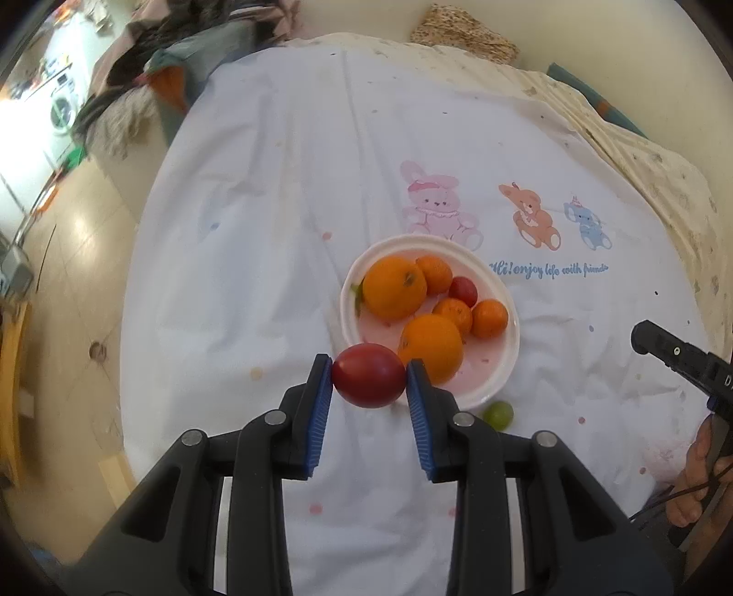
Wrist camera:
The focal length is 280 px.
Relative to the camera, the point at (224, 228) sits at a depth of 285 mm.
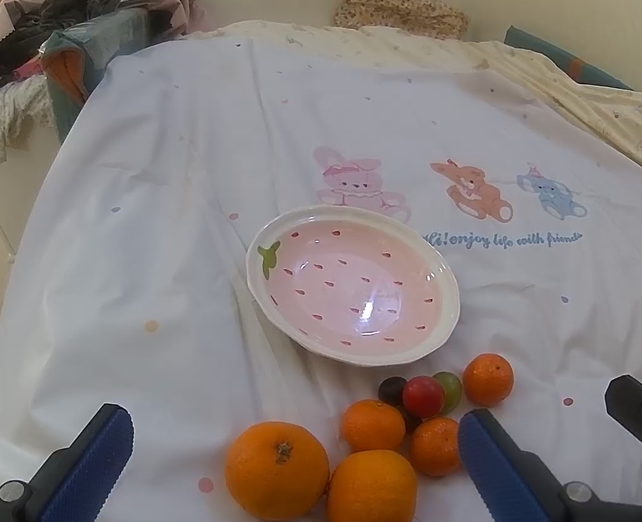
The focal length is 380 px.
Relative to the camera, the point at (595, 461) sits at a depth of 227 mm.
